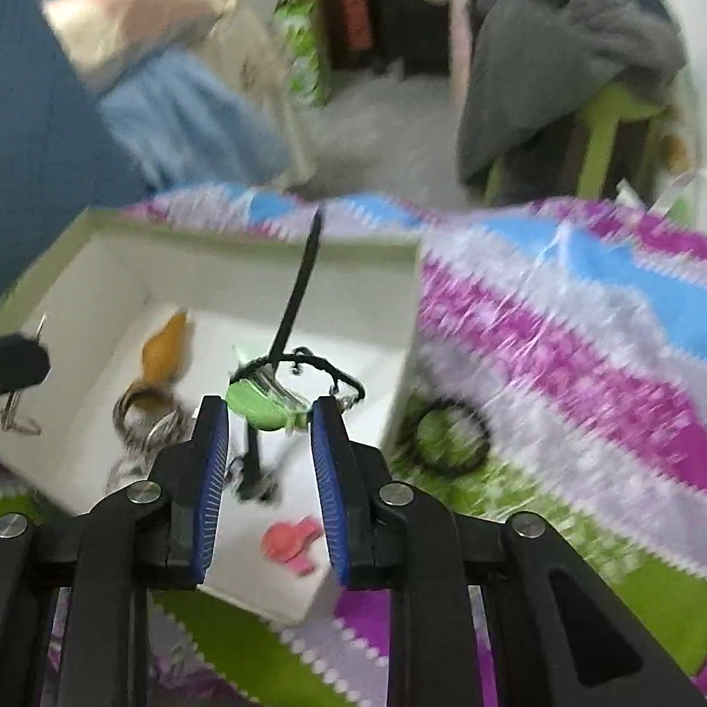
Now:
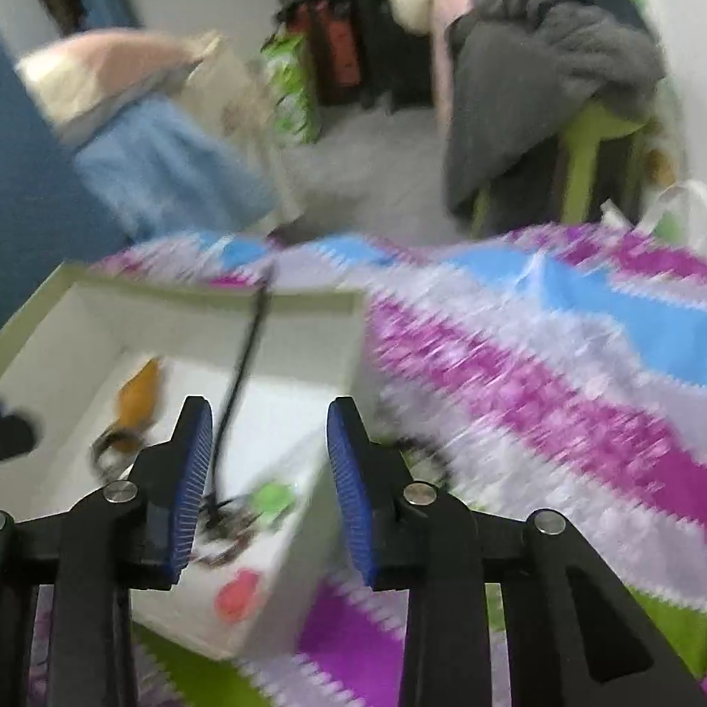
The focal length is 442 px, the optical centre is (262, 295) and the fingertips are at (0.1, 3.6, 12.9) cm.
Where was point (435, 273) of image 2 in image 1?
[467, 236]
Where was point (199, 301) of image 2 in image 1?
[228, 252]
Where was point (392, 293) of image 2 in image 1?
[428, 252]
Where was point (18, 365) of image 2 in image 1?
[37, 314]
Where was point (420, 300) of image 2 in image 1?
[456, 260]
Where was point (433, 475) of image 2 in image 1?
[472, 434]
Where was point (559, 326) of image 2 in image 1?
[587, 295]
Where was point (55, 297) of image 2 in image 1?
[78, 245]
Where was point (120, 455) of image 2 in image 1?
[145, 414]
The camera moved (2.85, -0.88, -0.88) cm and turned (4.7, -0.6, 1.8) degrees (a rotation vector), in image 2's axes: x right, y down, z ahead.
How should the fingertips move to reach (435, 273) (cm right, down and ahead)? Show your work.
In image 1: (467, 236)
Lens distortion: too large to triangulate
Estimated depth: about 32.7 cm
Right of the camera: about 13.5 cm
Down from the camera: about -1.7 cm
Offset = (right, down, depth) - fingertips = (13.5, -1.7, 32.7) - (0.1, 3.6, 12.9) = (13.4, -5.3, 19.8) cm
Is that point where the fingertips would close? no
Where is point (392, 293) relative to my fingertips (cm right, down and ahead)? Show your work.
In image 1: (428, 252)
Lens distortion: too large to triangulate
Estimated depth: about 32.0 cm
Right of the camera: about 9.7 cm
Down from the camera: about -0.2 cm
Offset = (right, down, depth) - fingertips = (9.7, -0.2, 32.0) - (0.1, 3.6, 12.9) = (9.6, -3.8, 19.1) cm
Is that point where the fingertips would close? no
